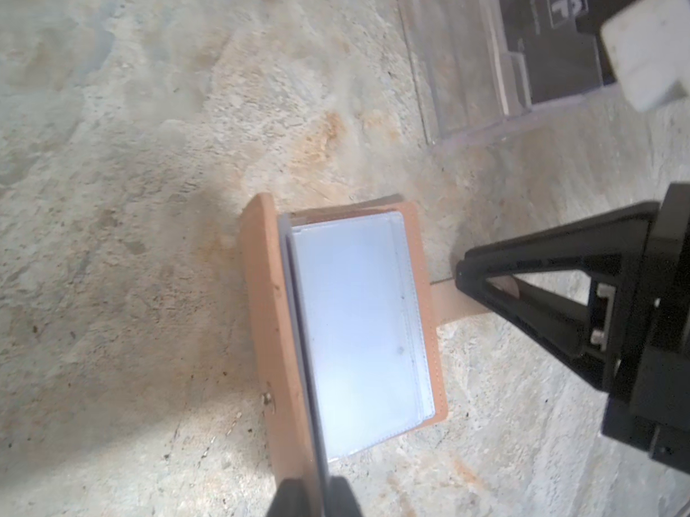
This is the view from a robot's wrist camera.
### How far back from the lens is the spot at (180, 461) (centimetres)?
13.6 centimeters

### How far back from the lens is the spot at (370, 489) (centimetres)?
17.8 centimeters

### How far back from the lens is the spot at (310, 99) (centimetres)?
17.3 centimeters

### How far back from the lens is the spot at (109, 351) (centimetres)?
12.6 centimeters

